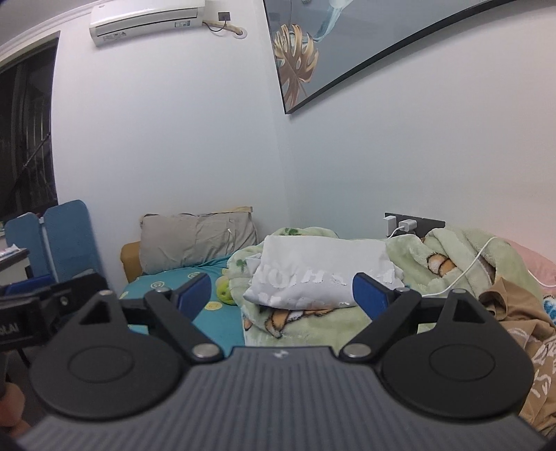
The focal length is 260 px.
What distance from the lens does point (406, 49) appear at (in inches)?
22.04

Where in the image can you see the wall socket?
(430, 226)

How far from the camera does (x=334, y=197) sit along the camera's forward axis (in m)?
1.147

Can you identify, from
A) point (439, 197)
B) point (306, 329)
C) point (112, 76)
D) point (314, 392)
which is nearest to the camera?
point (314, 392)

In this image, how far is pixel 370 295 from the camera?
0.111m

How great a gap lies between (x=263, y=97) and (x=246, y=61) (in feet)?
0.971

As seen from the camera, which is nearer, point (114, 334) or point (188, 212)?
point (114, 334)

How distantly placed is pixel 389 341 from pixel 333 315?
13.54 inches

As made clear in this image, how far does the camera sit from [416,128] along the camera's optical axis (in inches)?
24.98

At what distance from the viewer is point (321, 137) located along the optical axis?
112.6 cm

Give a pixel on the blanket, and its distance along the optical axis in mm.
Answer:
(313, 330), 368 mm

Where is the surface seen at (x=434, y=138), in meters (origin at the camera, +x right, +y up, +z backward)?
(0.408, 0.208, -0.584)

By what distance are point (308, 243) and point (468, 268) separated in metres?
0.325

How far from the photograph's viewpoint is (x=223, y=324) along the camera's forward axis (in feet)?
2.535

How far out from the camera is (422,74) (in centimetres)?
54.9

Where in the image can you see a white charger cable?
[461,275]

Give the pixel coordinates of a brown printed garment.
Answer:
(521, 312)

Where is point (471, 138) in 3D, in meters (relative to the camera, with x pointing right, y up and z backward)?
(0.451, 0.186, -0.477)

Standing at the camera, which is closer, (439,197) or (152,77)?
(439,197)

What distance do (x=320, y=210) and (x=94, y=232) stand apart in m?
1.393

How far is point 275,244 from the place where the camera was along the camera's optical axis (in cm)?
54.1
